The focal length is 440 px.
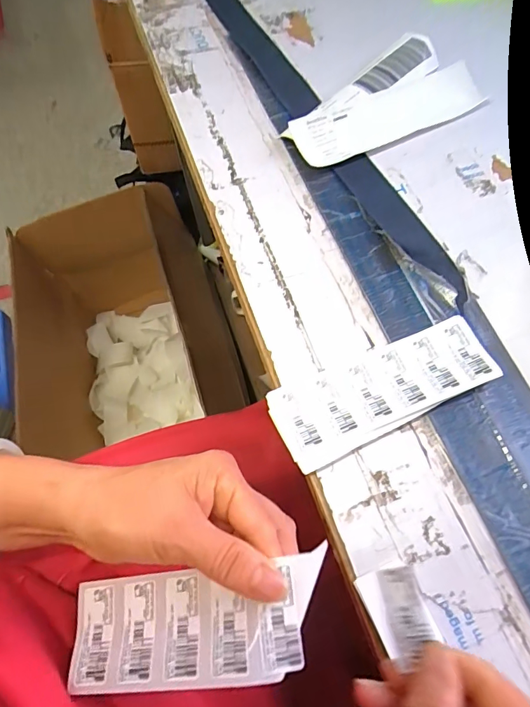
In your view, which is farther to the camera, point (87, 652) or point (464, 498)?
point (464, 498)

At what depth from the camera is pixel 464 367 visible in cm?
30.9

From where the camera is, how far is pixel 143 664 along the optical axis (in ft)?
0.729

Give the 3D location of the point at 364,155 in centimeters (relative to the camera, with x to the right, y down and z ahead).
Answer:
(9.3, -18.5, 41.5)

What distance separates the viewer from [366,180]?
0.406m

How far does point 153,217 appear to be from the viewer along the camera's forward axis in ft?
3.103

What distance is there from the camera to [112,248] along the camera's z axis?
1016 mm

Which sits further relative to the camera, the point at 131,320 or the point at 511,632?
the point at 131,320

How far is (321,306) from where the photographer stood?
35.6 cm

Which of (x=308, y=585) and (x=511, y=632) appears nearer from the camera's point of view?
(x=308, y=585)

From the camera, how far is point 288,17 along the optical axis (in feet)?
1.769

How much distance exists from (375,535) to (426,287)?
192mm

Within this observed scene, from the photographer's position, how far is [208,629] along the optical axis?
22.0 centimetres

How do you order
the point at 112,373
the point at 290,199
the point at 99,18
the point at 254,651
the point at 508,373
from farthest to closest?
the point at 112,373 → the point at 99,18 → the point at 290,199 → the point at 508,373 → the point at 254,651

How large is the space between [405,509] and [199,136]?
39.0cm

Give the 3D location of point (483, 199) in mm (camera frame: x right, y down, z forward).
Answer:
(194, -136, 395)

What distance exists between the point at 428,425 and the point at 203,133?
352mm

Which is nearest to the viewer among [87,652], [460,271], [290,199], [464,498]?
[87,652]

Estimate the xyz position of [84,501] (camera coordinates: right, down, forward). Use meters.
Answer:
(-0.093, 0.076, 0.229)

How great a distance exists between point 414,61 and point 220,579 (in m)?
0.509

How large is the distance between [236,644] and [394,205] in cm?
34.9

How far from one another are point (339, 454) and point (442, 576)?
93 millimetres

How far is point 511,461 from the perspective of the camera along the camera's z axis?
294 mm
